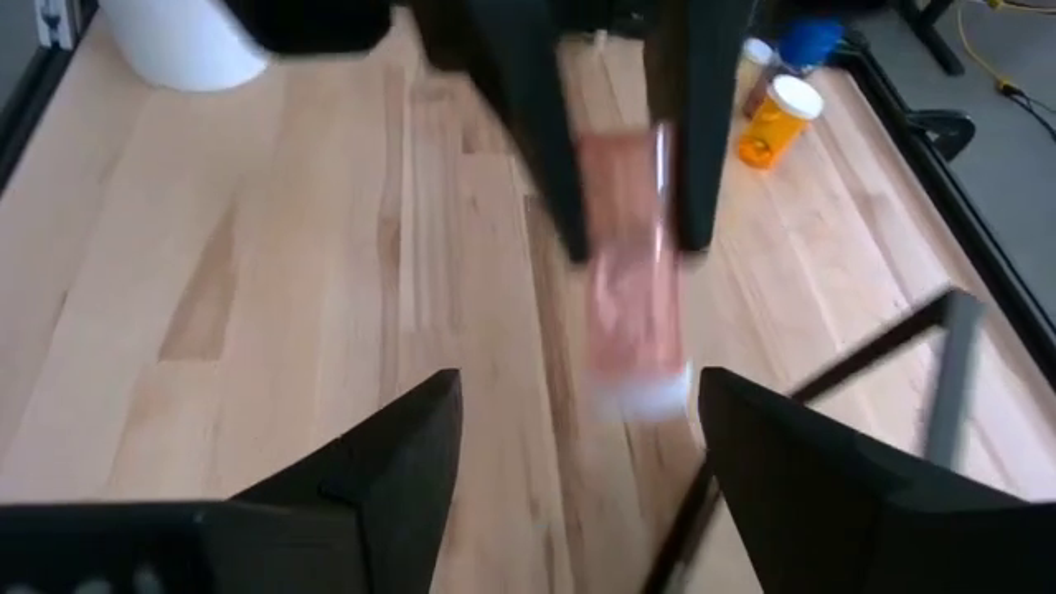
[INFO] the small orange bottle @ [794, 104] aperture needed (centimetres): 3.9
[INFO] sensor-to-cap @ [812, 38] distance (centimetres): 44.7
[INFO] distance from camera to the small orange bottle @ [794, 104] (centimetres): 42.4
